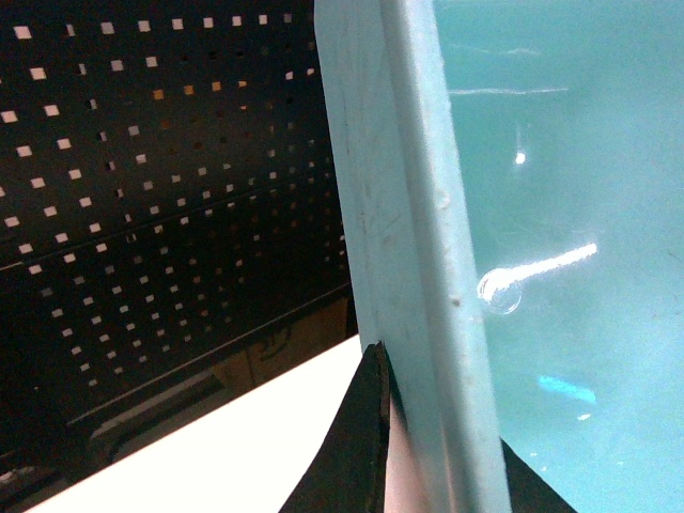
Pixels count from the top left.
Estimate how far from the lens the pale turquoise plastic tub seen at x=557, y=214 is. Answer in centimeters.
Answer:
15.6 cm
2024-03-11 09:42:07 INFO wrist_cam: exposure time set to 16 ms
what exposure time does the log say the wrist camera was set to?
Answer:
the log says it was set to 16 ms.
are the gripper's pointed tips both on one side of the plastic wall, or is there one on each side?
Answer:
there's one tip on each side of the wall.
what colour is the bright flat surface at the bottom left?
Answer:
white
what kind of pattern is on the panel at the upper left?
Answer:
it has rows of small square holes.
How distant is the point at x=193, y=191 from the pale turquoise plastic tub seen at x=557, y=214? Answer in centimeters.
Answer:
50.8 cm
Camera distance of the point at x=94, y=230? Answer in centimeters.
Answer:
51.1 cm
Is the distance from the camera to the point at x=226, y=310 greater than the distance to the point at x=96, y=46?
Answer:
yes
